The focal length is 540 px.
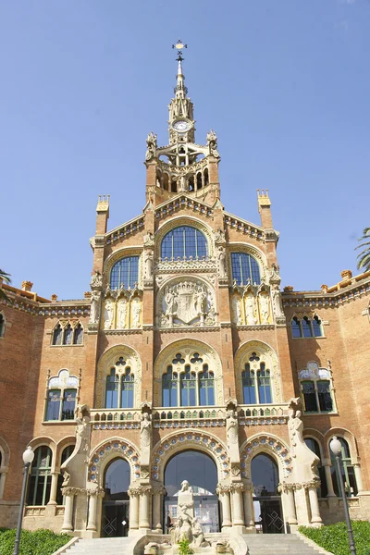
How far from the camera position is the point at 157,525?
30641mm

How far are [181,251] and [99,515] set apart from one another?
19.3m

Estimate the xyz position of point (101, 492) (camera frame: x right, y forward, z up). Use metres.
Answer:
(-4.91, 31.70, -12.62)

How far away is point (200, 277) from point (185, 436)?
11696 millimetres

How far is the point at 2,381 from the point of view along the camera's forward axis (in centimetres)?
3634

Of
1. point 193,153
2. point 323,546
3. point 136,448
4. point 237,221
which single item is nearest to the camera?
point 323,546

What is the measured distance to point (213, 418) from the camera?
33.3 meters

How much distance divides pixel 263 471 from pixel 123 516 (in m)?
8.98

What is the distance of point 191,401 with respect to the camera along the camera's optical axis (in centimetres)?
3550

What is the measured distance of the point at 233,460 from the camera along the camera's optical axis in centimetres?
3139

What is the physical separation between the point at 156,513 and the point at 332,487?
1153 cm

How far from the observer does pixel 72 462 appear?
31.6m

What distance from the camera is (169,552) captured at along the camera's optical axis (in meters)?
26.4

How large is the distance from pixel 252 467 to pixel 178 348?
29.7 feet

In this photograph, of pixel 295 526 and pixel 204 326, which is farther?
pixel 204 326

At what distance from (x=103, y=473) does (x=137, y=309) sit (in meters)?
11.3

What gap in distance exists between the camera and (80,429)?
33.0 metres

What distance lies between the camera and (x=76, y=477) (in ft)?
103

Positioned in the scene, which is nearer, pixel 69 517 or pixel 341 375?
pixel 69 517

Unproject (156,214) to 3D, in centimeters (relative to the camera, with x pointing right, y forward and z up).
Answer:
(-223, 4275, 501)

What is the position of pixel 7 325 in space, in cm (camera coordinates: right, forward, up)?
(-1257, 3834, -338)

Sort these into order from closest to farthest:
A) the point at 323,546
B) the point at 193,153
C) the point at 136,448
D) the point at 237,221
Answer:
the point at 323,546, the point at 136,448, the point at 237,221, the point at 193,153
